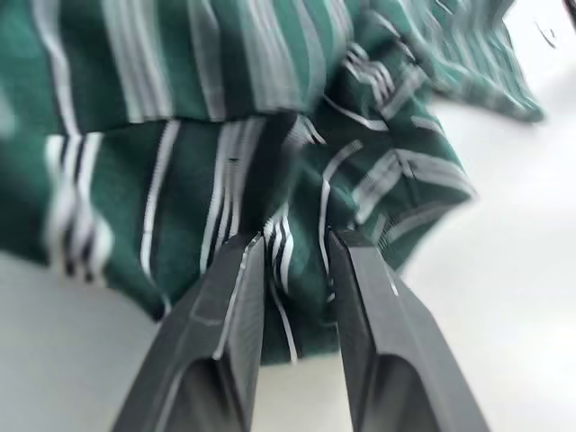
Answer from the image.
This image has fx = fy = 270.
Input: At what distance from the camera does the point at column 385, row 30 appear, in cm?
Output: 12.1
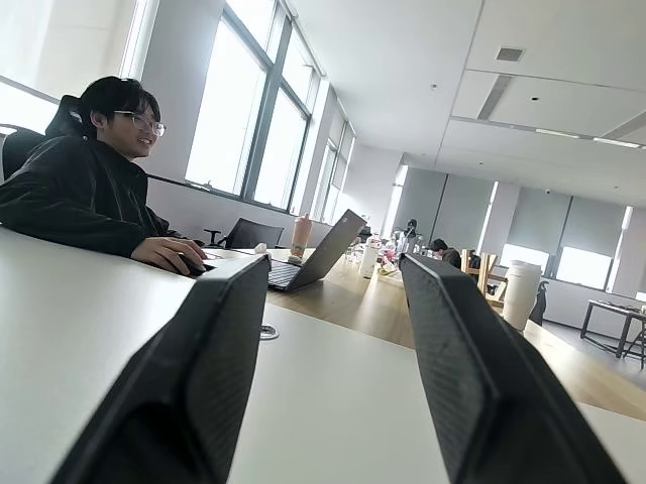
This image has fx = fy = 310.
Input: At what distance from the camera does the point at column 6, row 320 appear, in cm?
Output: 30.0
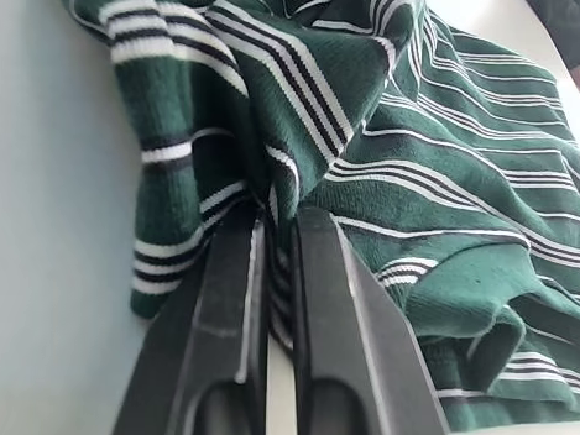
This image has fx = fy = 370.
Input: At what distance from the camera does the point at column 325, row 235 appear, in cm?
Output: 7.4
